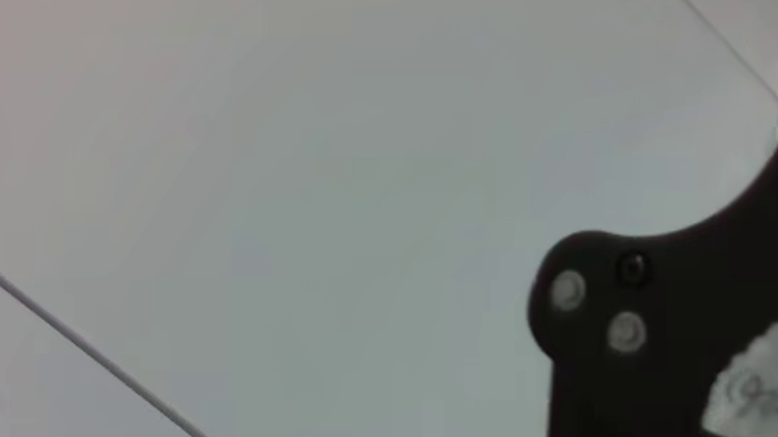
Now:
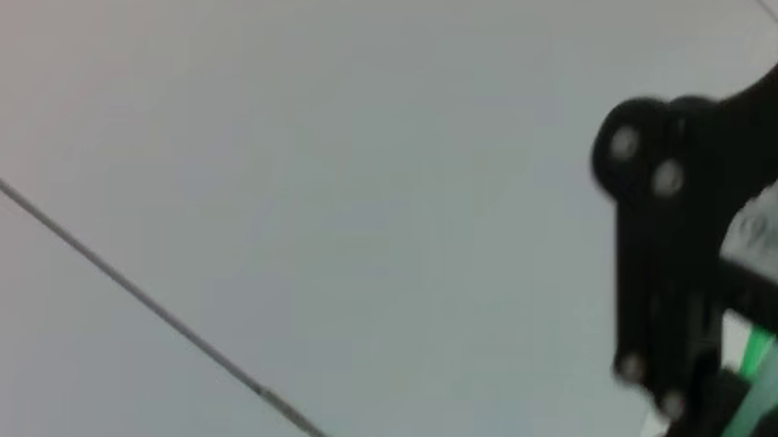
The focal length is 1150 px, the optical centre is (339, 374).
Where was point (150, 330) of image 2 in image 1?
[137, 416]
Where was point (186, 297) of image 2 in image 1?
[174, 382]
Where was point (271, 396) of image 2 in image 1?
out of view
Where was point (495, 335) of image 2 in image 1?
[489, 415]
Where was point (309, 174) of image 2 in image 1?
[301, 254]
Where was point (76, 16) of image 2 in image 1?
[65, 97]
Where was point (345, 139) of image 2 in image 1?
[337, 217]
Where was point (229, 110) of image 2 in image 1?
[220, 190]
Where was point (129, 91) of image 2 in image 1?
[118, 173]
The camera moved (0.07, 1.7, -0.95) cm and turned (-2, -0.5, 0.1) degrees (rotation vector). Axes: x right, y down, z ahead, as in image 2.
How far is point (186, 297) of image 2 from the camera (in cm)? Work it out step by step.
In image 1: (174, 382)
Lens distortion: small
Corrected for the turn = (174, 382) rotated by (2, 0.5, -0.1) degrees = (184, 342)
Parallax in y = 342 - 297 = 45 px
Pixels from centre = 342 - 374 = -32 px
Depth = (focal length * move down - pixels from centre * move ahead) / parallax = (1150 * 1.7 - (-32) * (-0.95)) / 45 = (1955 - 30.4) / 45 = 1924.6 / 45 = 42.8 cm
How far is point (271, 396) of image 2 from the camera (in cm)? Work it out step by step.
In image 1: out of view, so can't triangulate
Depth ~ 43.1 cm
